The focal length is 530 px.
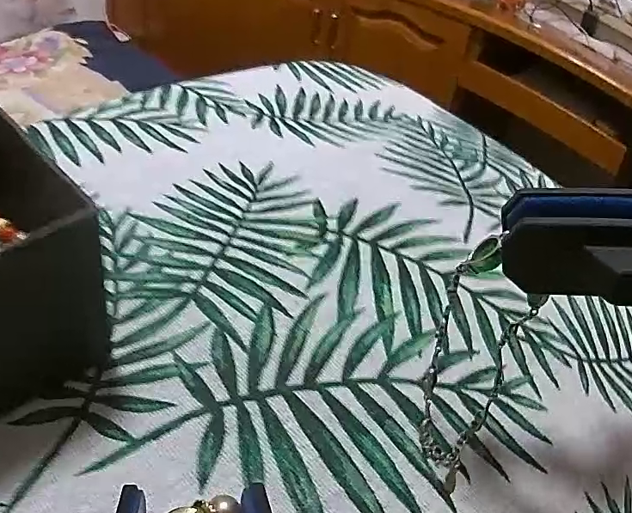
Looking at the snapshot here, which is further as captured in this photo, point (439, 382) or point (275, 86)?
point (275, 86)

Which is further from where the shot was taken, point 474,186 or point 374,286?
point 474,186

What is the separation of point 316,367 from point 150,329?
5.4cm

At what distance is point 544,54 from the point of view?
993 mm

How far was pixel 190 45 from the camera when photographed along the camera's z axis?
1.703 m

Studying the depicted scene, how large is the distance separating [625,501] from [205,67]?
1.771 meters

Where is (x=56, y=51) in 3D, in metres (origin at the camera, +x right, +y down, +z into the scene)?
(-0.586, -0.532, 1.113)

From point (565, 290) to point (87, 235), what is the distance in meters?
0.111

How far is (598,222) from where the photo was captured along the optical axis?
107mm

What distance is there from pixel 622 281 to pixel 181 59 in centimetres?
189.5

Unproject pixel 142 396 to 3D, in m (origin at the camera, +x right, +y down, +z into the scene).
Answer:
(-0.050, 0.040, 0.142)

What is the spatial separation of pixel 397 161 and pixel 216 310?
15.1 centimetres

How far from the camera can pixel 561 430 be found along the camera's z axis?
16.9 centimetres

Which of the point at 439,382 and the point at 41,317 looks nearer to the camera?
the point at 41,317

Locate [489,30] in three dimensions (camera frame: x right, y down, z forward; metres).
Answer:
(0.398, -0.504, 1.050)

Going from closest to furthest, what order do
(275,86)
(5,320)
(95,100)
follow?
(5,320) → (275,86) → (95,100)

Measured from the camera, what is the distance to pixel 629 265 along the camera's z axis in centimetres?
9.9

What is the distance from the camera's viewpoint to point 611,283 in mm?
101

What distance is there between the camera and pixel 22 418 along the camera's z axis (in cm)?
12.6

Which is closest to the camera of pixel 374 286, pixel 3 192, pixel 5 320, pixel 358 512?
pixel 5 320

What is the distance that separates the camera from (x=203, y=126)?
0.893 feet

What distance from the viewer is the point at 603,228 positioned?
106 millimetres

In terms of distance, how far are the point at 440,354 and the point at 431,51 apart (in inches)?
44.78
